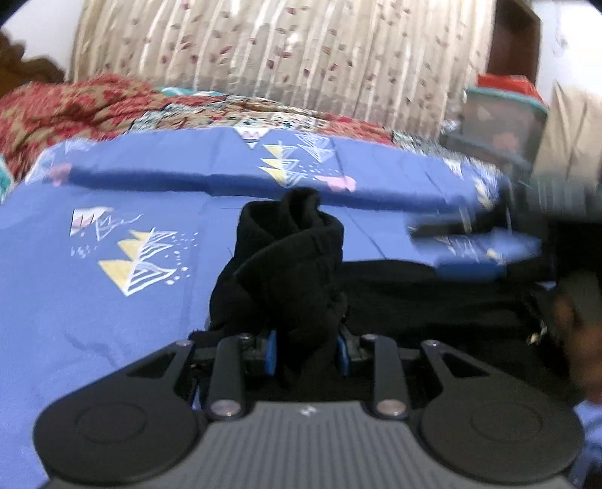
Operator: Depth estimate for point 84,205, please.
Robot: Estimated at 13.7 inches.
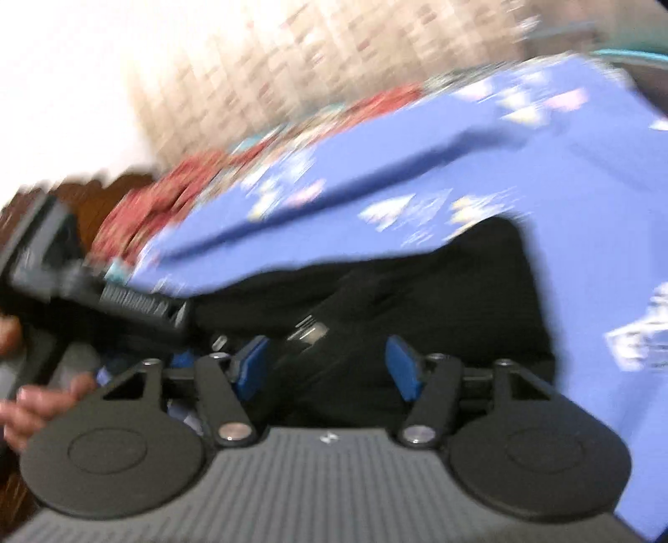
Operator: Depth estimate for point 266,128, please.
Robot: Estimated at 52.9 inches.
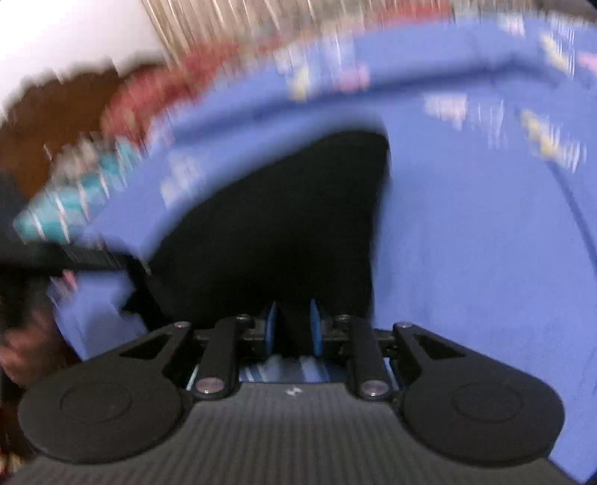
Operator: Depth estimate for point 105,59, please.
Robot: Estimated at 35.0 inches.
